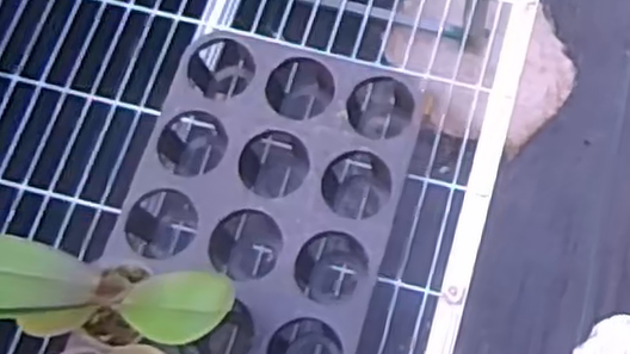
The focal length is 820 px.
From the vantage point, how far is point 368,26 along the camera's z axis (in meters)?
1.035

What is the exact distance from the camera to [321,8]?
3.463ft

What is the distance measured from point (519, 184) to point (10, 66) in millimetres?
880

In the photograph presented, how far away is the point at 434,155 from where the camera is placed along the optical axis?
3.214 feet

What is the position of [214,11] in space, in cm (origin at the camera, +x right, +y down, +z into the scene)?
(-12.6, -21.4, 107.7)

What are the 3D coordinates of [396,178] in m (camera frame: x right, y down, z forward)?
(0.092, 0.001, 0.896)

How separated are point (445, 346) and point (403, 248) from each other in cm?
12.1

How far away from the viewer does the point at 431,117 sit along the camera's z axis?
0.992m

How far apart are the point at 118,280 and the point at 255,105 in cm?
25.4

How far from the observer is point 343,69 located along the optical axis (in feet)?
3.129

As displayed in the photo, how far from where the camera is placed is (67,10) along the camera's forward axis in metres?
1.084

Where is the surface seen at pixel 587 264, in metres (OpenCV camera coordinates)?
(0.499, 0.160, 1.449)

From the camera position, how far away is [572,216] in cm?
147.2

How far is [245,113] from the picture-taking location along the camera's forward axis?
37.11 inches

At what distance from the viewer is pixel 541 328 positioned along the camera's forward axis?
1.428 m

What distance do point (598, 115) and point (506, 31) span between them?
0.606 meters

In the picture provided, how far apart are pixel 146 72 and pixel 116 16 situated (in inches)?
3.58
